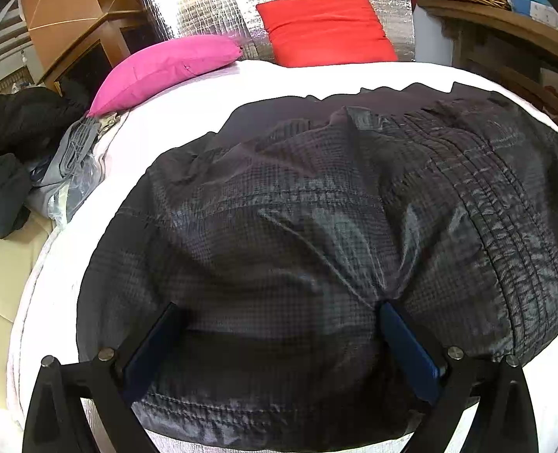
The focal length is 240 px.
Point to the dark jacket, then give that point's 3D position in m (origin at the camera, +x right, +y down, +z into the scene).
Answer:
(318,240), at (0.019, 0.007, 0.116)

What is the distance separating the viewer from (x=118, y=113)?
482 millimetres

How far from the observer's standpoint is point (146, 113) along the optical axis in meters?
0.489

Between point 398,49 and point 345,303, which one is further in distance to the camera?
point 398,49

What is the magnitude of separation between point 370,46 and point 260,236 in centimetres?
77.4

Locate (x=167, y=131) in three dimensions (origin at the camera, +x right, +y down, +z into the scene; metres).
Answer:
(-0.259, -0.224, 0.483)

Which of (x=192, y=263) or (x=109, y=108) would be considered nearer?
(x=192, y=263)

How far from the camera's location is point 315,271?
4.33 inches

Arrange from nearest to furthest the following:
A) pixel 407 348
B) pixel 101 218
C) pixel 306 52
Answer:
pixel 407 348 < pixel 101 218 < pixel 306 52

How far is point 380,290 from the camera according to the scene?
0.105 m

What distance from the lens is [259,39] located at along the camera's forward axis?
706mm

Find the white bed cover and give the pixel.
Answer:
(318,79)

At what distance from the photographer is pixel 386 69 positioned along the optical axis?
1.564ft

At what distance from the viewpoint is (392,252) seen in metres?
0.113

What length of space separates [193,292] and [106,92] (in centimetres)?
65.2

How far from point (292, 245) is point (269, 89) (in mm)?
471

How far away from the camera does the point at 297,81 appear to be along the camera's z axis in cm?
48.5

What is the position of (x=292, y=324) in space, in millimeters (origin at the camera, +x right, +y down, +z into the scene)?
(6, 43, 100)

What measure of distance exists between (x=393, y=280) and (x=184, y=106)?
0.555 meters
